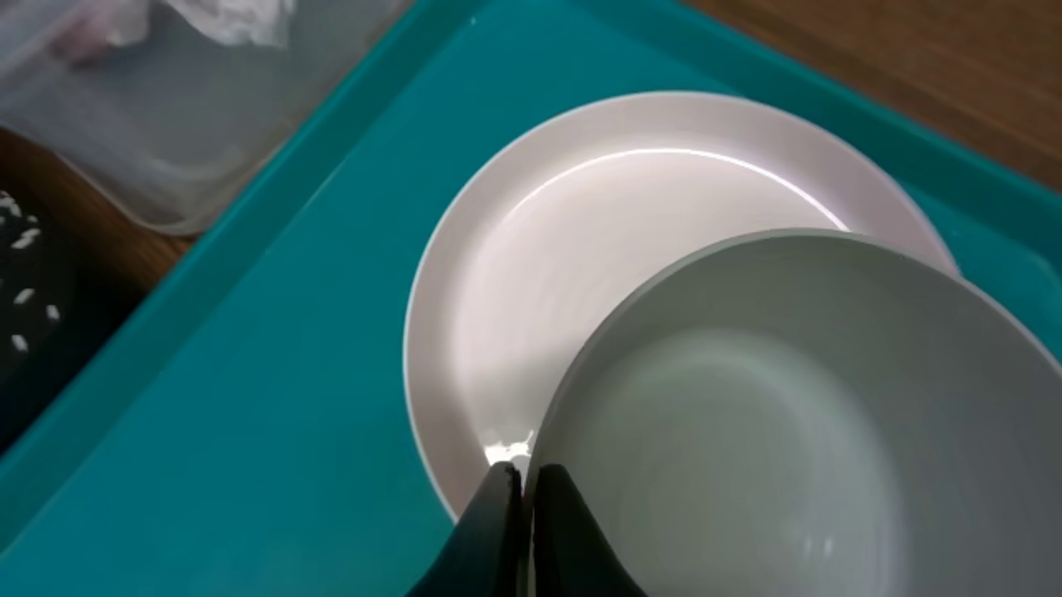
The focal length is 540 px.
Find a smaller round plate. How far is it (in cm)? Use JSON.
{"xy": [797, 417], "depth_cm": 13.3}
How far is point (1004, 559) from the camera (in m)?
0.112
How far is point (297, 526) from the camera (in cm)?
18.9
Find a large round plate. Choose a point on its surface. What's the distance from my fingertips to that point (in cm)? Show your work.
Where the fingertips would meet: pixel (525, 493), depth ≈ 9.5 cm
Large round plate: pixel (531, 249), depth ≈ 20.5 cm
Forward = object depth − fingertip depth = 20.5 − 9.5 = 11.0 cm
Right of the fingertips ≈ 0.2 cm
Down from the fingertips ≈ -5.3 cm
Total distance = √(forward² + right² + down²) = √(11.0² + 0.2² + (-5.3)²) = 12.2 cm
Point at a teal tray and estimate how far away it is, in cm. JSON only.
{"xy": [251, 382], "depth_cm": 20.5}
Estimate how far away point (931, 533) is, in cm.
12.4
